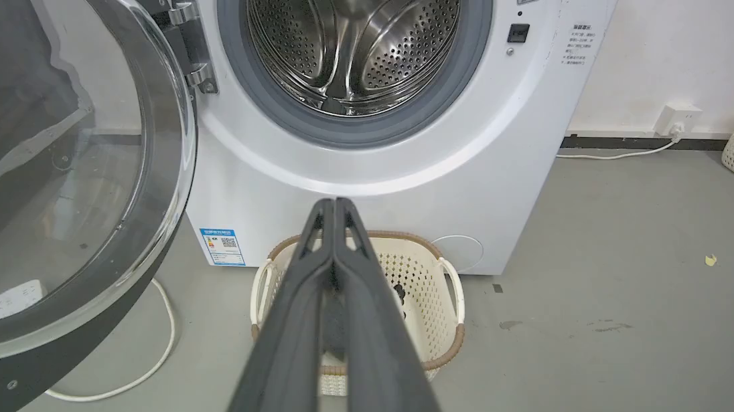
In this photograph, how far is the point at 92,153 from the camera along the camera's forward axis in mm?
312

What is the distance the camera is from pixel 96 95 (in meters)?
0.289

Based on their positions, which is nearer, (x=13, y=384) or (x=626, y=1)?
(x=13, y=384)

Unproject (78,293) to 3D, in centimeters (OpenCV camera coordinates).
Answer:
(-24.9, 7.6, 26.3)

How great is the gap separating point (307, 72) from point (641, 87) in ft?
3.214

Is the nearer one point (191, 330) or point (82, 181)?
point (82, 181)

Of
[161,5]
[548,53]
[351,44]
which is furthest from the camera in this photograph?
[351,44]

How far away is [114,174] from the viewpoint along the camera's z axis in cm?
33.0

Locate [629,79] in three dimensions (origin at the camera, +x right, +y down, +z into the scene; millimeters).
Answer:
(767, -371, 961)

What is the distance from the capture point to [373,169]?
531 mm

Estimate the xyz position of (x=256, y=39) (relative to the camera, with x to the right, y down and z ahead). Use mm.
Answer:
(-154, -232, 431)

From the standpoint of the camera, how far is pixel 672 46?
0.897 metres

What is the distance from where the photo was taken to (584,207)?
891 mm

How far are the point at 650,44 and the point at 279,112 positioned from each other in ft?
3.446

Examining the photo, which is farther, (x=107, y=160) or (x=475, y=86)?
(x=475, y=86)

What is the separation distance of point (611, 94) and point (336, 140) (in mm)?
950

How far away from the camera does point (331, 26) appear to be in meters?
0.711

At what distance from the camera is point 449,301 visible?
50.7 centimetres

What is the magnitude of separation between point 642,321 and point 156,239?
826mm

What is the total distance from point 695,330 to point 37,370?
0.996 metres

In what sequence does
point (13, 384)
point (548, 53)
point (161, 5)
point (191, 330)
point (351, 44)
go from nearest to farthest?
point (13, 384) → point (161, 5) → point (548, 53) → point (191, 330) → point (351, 44)

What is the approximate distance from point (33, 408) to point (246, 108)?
0.615 m

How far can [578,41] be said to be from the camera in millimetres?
385
